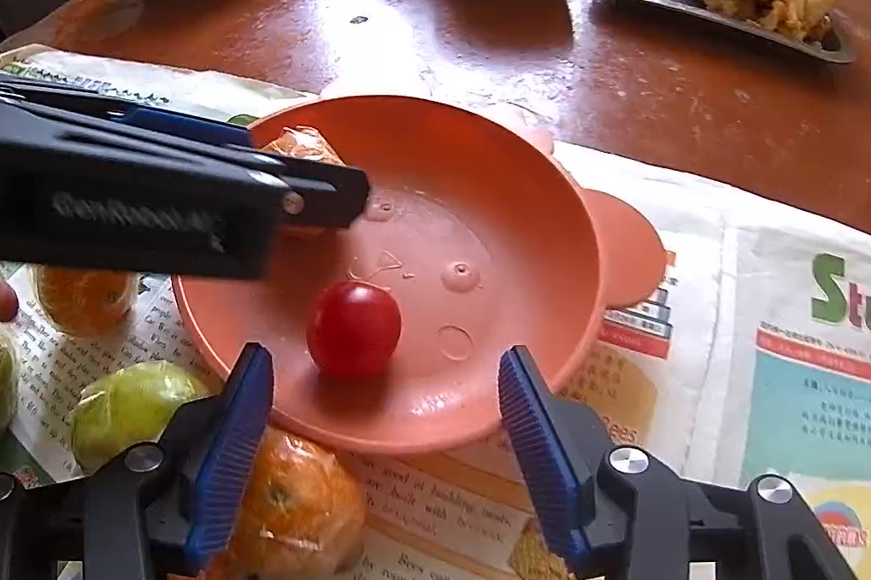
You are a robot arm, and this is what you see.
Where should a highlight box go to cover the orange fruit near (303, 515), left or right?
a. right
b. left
b. left
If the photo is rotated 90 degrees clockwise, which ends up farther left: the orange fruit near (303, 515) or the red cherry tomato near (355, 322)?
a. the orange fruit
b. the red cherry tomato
a. the orange fruit
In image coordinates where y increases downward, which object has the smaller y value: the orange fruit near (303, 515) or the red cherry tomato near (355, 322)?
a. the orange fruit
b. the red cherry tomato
b. the red cherry tomato
